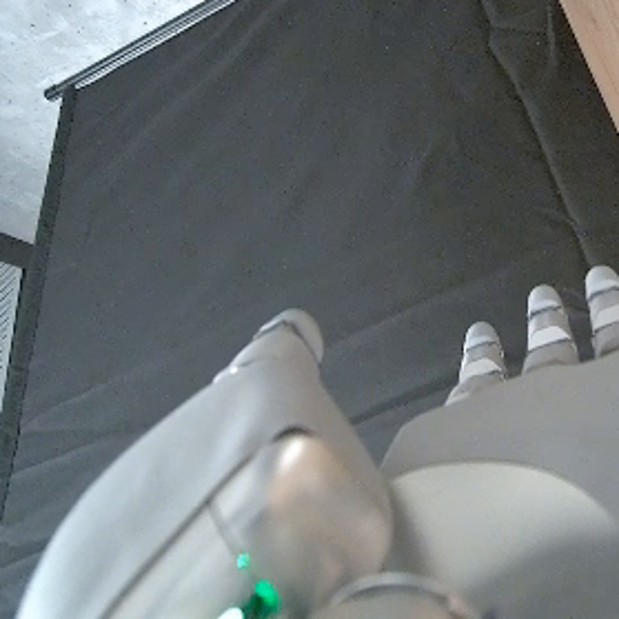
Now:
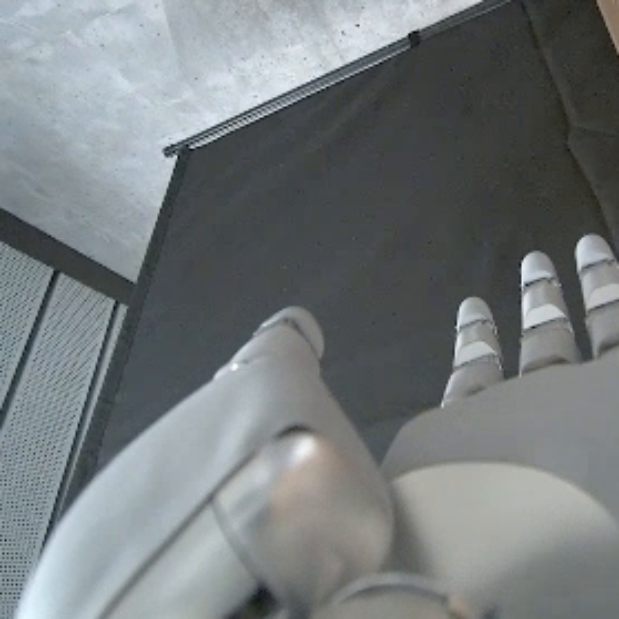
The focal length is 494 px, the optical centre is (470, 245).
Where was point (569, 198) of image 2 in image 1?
[492, 102]
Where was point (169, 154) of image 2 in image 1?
[52, 97]
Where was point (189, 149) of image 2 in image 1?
[75, 90]
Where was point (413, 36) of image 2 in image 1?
out of view
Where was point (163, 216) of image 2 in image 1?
[54, 167]
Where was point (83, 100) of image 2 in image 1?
out of view
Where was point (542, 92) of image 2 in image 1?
out of view
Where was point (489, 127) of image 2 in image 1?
[406, 36]
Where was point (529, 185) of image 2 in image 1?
[452, 94]
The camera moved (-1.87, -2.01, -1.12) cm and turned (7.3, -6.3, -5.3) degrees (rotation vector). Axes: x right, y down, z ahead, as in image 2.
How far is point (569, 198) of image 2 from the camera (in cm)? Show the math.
Same point in image 1: (492, 102)
Lens distortion: small, but non-square pixels can throw off triangulation
Estimated depth ~ 63.2 cm
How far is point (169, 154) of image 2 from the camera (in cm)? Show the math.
Same point in image 1: (52, 97)
Lens distortion: small, but non-square pixels can throw off triangulation
Estimated depth ~ 107.5 cm
